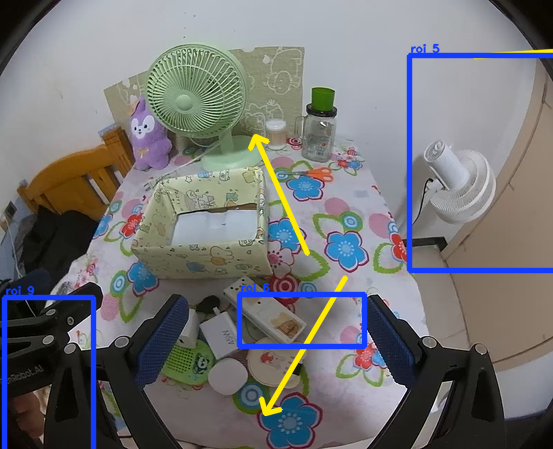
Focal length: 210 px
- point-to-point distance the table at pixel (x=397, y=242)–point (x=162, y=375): 46.9cm
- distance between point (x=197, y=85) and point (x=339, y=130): 45.5cm
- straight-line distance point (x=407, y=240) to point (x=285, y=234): 111.4cm
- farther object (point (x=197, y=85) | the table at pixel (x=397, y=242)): The table at pixel (x=397, y=242)
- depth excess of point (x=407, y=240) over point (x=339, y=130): 56.8cm
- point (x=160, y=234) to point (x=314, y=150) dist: 38.9cm
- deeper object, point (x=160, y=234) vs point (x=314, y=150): Point (x=314, y=150)
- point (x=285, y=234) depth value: 38.1cm
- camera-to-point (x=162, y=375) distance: 23.6cm
